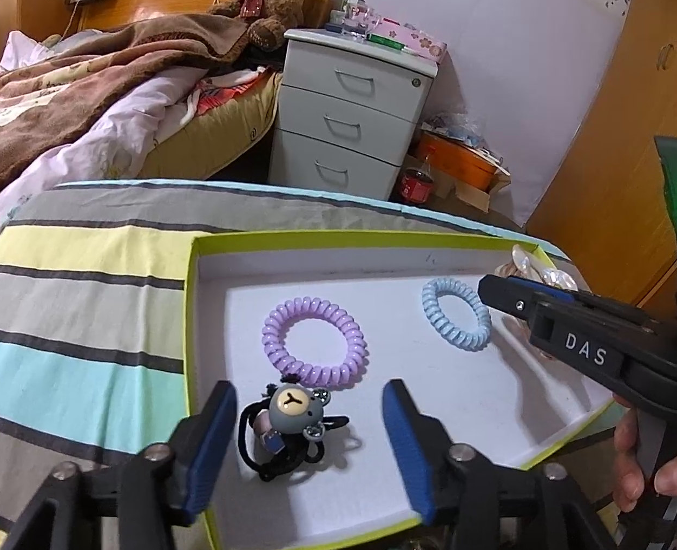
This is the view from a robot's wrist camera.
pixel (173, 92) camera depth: 55.9 cm
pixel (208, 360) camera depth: 14.7 cm
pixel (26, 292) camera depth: 14.0 cm
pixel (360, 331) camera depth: 17.6 cm
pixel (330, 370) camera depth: 15.4 cm
